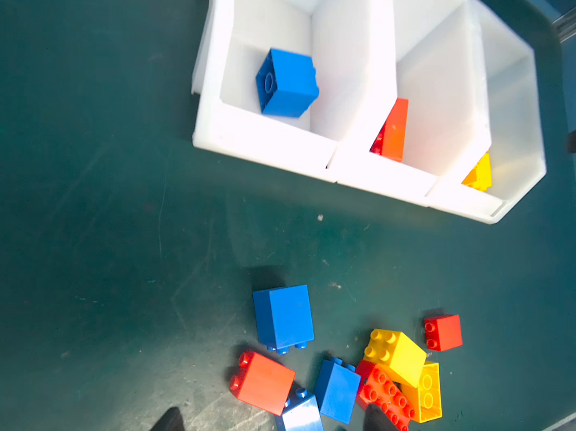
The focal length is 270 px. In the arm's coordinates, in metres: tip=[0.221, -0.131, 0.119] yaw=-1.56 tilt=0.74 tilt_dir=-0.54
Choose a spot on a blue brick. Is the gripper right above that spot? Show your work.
Blue brick: at (300, 429)
Where the gripper would land: (202, 350)
Error right in the picture ~ 0.072 m
Error up in the picture ~ -0.058 m
Picture right, in the arm's axes = (cos(yaw), sin(yaw)) = (cos(-1.56), sin(-1.56)) = (0.011, -1.000)
Picture up, in the arm's axes = (-sin(yaw), cos(yaw)) = (1.000, 0.011)
Move = error right * picture right + error up * picture up = 0.072 * (0.011, -1.000) + (-0.058) * (1.000, 0.011) = (-0.057, -0.073) m
New position = tip + move = (0.221, -0.131) + (-0.057, -0.073) = (0.164, -0.204) m
Distance to move = sqrt((-0.057)**2 + (-0.073)**2) = 0.093 m
Lined up (within 0.02 m)? 0.093 >= 0.02, so no
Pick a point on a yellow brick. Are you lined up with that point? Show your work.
Yellow brick: at (392, 351)
Where the gripper would land: (202, 350)
Error right in the picture ~ 0.157 m
Error up in the picture ~ -0.010 m
Picture right, in the arm's axes = (cos(yaw), sin(yaw)) = (cos(-1.56), sin(-1.56)) = (0.011, -1.000)
Picture up, in the arm's axes = (-sin(yaw), cos(yaw)) = (1.000, 0.011)
Move = error right * picture right + error up * picture up = 0.157 * (0.011, -1.000) + (-0.010) * (1.000, 0.011) = (-0.008, -0.157) m
New position = tip + move = (0.221, -0.131) + (-0.008, -0.157) = (0.213, -0.288) m
Distance to move = sqrt((-0.008)**2 + (-0.157)**2) = 0.157 m
Lined up (within 0.02 m)? 0.157 >= 0.02, so no
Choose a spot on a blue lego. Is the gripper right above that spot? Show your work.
Blue lego: at (287, 85)
Where the gripper would land: (202, 350)
Error right in the picture ~ 0.051 m
Error up in the picture ~ 0.186 m
Picture right, in the arm's axes = (cos(yaw), sin(yaw)) = (cos(-1.56), sin(-1.56)) = (0.011, -1.000)
Picture up, in the arm's axes = (-sin(yaw), cos(yaw)) = (1.000, 0.011)
Move = error right * picture right + error up * picture up = 0.051 * (0.011, -1.000) + 0.186 * (1.000, 0.011) = (0.187, -0.049) m
New position = tip + move = (0.221, -0.131) + (0.187, -0.049) = (0.408, -0.180) m
Distance to move = sqrt(0.187**2 + (-0.049)**2) = 0.193 m
Lined up (within 0.02 m)? 0.193 >= 0.02, so no
